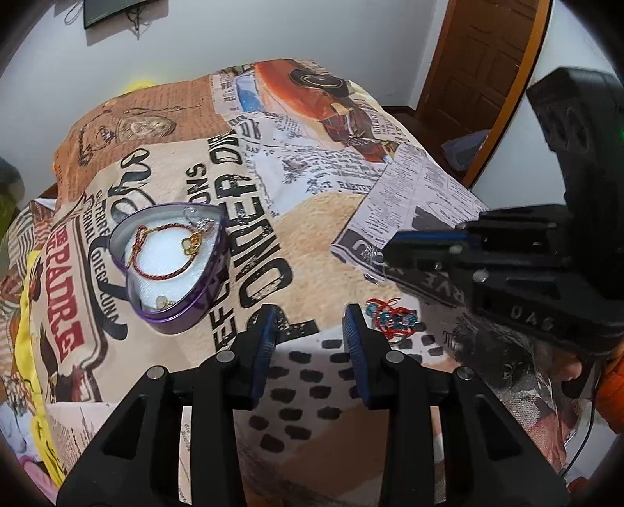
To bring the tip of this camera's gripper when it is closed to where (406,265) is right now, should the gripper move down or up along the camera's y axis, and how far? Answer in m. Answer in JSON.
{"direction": "up", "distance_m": 0.027}

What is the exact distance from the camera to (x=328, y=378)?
4.33 inches

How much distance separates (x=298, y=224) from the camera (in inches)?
7.15

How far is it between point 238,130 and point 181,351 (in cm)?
27.0

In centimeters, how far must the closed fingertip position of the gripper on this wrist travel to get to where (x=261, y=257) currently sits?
6.3

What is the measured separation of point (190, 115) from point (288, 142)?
27.8 cm

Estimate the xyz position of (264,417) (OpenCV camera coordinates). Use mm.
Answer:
(-23, 78, 91)

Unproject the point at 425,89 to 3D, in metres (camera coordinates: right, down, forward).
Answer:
(0.966, -1.385, 1.536)

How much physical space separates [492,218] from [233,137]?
0.932 feet

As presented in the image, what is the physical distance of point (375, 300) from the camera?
5.78 inches

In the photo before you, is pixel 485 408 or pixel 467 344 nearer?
pixel 485 408

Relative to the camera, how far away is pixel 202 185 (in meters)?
0.217

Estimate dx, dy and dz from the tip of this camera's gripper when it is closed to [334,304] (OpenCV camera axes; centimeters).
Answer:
(1.3, -0.3, 0.9)

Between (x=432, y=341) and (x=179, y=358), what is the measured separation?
0.164 m

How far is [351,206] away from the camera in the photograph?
8.21 inches

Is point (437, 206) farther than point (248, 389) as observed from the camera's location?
Yes

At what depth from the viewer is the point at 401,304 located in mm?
146

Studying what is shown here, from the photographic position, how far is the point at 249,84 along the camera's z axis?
49.0 cm

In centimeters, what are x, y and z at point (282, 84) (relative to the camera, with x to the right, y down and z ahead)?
(-7.6, -41.6, 48.9)

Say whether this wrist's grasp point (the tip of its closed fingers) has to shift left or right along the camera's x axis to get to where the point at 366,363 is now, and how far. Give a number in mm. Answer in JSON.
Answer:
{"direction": "right", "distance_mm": 20}

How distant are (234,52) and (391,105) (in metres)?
1.418

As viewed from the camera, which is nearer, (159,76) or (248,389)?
(248,389)

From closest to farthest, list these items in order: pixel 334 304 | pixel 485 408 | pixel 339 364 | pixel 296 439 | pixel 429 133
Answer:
pixel 485 408
pixel 296 439
pixel 339 364
pixel 334 304
pixel 429 133

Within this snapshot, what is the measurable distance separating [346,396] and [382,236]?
132 mm

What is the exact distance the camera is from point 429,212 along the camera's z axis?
254mm

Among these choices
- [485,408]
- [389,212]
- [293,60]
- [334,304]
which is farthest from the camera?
[293,60]

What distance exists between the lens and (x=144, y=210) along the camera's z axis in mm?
164
